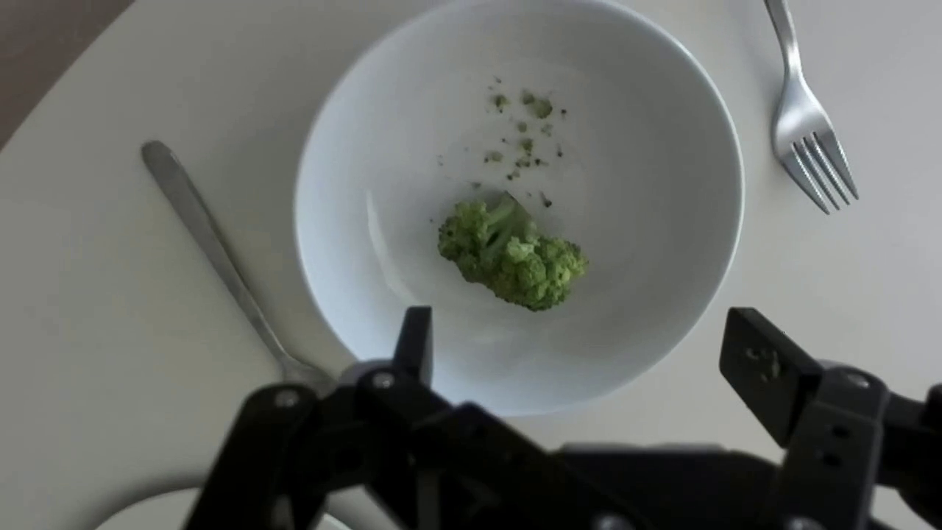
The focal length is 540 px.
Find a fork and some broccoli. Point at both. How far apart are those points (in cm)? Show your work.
Fork: pixel (806, 146), depth ≈ 26.4 cm
Broccoli: pixel (525, 263), depth ≈ 23.5 cm
Offset in the image plane ≈ 15.1 cm
Depth offset = 26.4 - 23.5 = 2.9 cm
Straight-line distance = sqrt(offset in the image plane^2 + depth offset^2) = sqrt(15.1^2 + 2.9^2) = 15.4 cm
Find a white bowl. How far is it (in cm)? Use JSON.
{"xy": [642, 182], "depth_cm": 25.1}
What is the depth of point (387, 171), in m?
0.235
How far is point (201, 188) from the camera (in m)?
0.255
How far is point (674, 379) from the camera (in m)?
0.322
